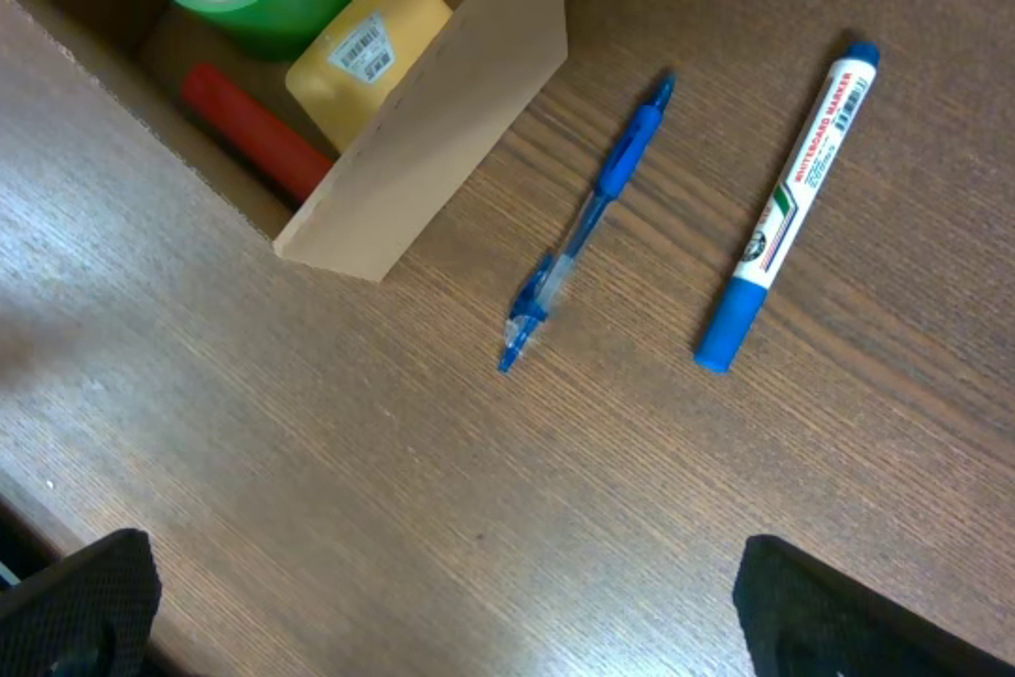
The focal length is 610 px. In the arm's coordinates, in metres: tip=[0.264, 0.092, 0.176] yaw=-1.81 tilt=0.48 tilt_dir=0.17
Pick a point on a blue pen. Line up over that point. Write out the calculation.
Blue pen: at (536, 299)
Spot straight below the gripper: (535, 417)
Offset right in the picture: about 0.000 m
Offset up in the picture: about 0.054 m
Picture right, in the arm's axes = (cos(yaw), sin(yaw)) = (cos(-1.81), sin(-1.81)) = (-0.237, -0.972)
Picture up, in the arm's axes = (-sin(yaw), cos(yaw)) = (0.972, -0.237)
Move = offset right * picture right + offset up * picture up = 0.000 * (-0.237, -0.972) + 0.054 * (0.972, -0.237) = (0.052, -0.013) m
New position = tip + move = (0.264, 0.092) + (0.052, -0.013) = (0.316, 0.079) m
Length of the move = sqrt(0.052^2 + (-0.013)^2) = 0.054 m
Lined up before the move (within 0.02 m)? 0.054 >= 0.02, so no
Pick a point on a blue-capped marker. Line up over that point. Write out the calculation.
Blue-capped marker: at (854, 72)
Spot straight below the gripper: (535, 417)
Offset right in the picture: about 0.125 m
Offset up in the picture: about 0.139 m
Picture right, in the arm's axes = (cos(yaw), sin(yaw)) = (cos(-1.81), sin(-1.81)) = (-0.237, -0.972)
Picture up, in the arm's axes = (-sin(yaw), cos(yaw)) = (0.972, -0.237)
Move = offset right * picture right + offset up * picture up = 0.125 * (-0.237, -0.972) + 0.139 * (0.972, -0.237) = (0.105, -0.154) m
New position = tip + move = (0.264, 0.092) + (0.105, -0.154) = (0.369, -0.062) m
Length of the move = sqrt(0.105^2 + (-0.154)^2) = 0.186 m
Lined up before the move (within 0.02 m)? 0.186 >= 0.02, so no
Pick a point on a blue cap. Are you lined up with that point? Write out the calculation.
Blue cap: at (745, 294)
Spot straight below the gripper: (535, 417)
Offset right in the picture: about 0.085 m
Offset up in the picture: about 0.054 m
Picture right, in the arm's axes = (cos(yaw), sin(yaw)) = (cos(-1.81), sin(-1.81)) = (-0.237, -0.972)
Picture up, in the arm's axes = (-sin(yaw), cos(yaw)) = (0.972, -0.237)
Move = offset right * picture right + offset up * picture up = 0.085 * (-0.237, -0.972) + 0.054 * (0.972, -0.237) = (0.032, -0.095) m
New position = tip + move = (0.264, 0.092) + (0.032, -0.095) = (0.296, -0.003) m
Length of the move = sqrt(0.032^2 + (-0.095)^2) = 0.100 m
Lined up (within 0.02 m)? 0.100 >= 0.02, so no
